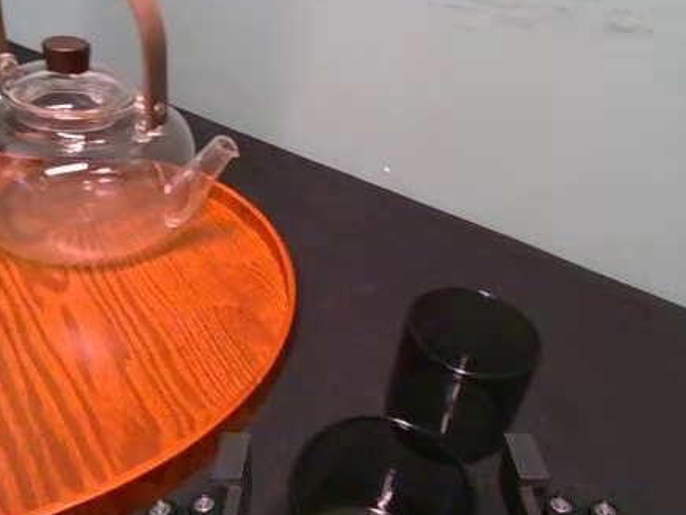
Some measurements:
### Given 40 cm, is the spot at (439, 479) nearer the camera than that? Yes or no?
Yes.

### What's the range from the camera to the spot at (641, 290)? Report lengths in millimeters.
~445 mm.

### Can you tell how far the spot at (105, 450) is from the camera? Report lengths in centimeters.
~27.3 cm.

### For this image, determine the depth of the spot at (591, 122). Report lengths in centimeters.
~43.1 cm.

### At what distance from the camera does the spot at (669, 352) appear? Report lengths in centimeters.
~38.6 cm.

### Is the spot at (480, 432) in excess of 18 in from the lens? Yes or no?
No.

